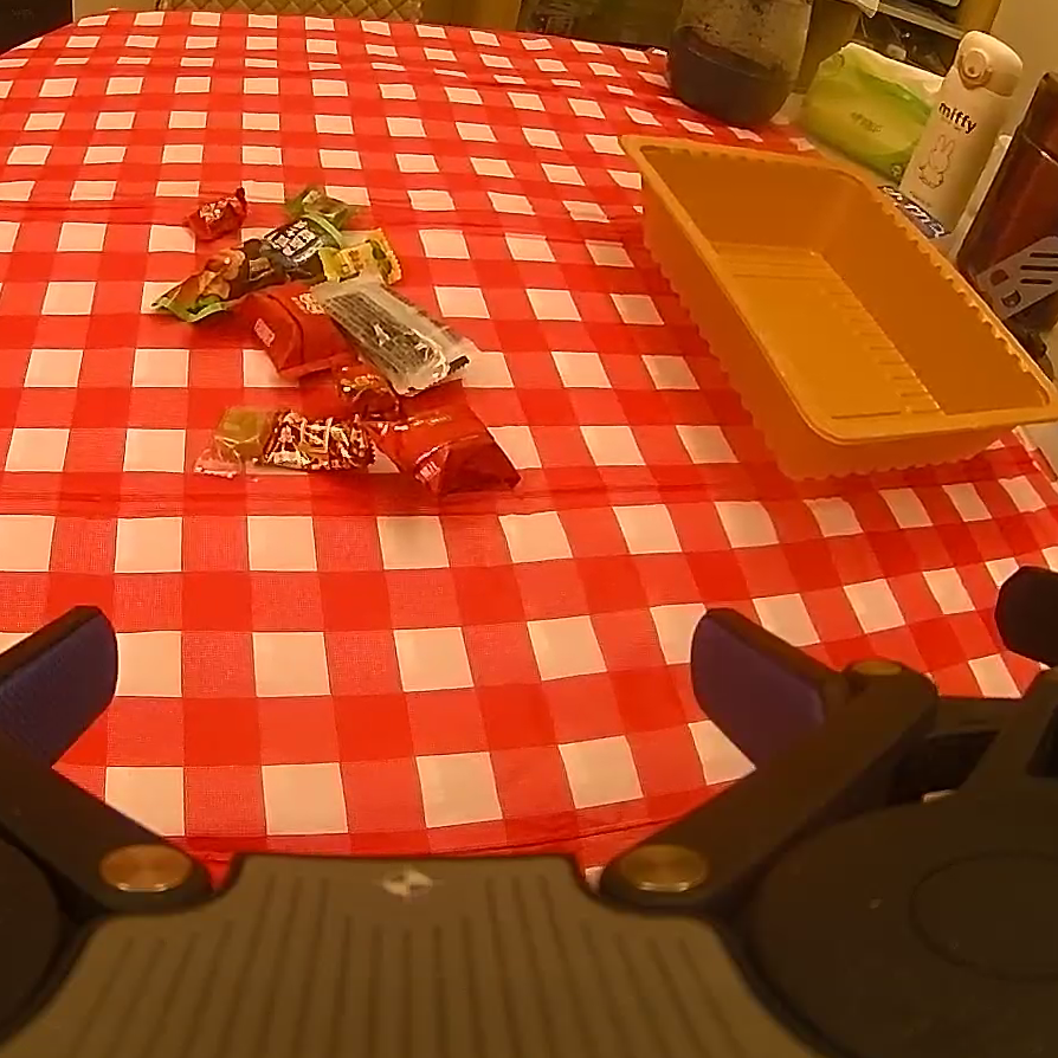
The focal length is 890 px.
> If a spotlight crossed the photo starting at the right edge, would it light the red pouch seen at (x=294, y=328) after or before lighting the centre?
after
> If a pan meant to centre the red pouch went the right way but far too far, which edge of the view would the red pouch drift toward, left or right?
right
